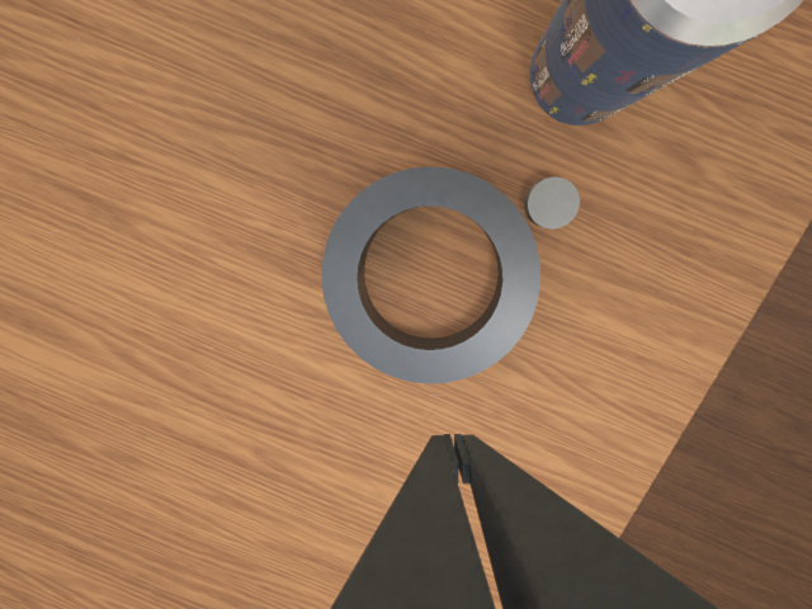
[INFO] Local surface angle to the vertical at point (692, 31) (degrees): 45
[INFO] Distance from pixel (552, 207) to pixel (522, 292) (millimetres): 47
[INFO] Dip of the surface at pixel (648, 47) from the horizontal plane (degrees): 90
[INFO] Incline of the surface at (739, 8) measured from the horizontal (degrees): 0
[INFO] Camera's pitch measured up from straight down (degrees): 12
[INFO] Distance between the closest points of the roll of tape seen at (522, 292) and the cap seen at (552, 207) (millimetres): 5
